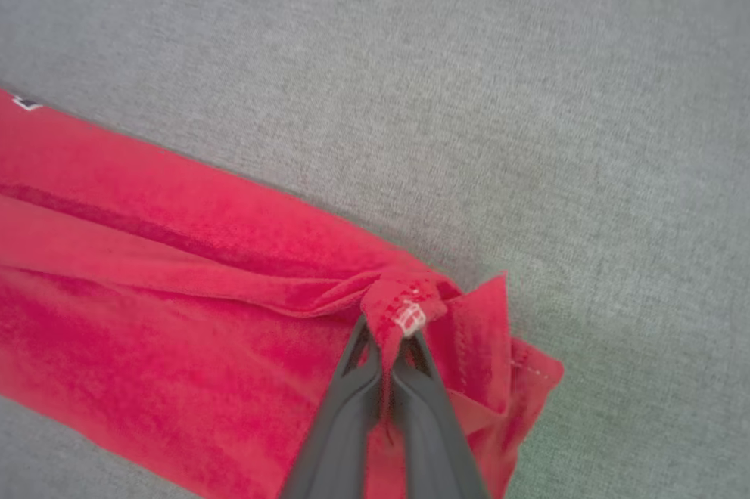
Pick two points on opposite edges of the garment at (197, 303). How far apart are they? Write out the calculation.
Real size ~ 12.1 cm
Edges: (138, 462), (244, 180)
Apparent size = sqrt((244 - 138)**2 + (462 - 180)**2) = 301 px
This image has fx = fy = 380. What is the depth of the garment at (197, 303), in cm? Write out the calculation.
Depth = focal length * real size / apparent size = 380 * 12.1 / 301 = 15.3 cm
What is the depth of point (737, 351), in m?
0.148
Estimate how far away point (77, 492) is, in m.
0.154
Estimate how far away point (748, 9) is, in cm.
19.2
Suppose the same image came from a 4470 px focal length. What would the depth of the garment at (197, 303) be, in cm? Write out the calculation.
Depth = focal length * real size / apparent size = 4470 * 12.1 / 301 = 179.7 cm
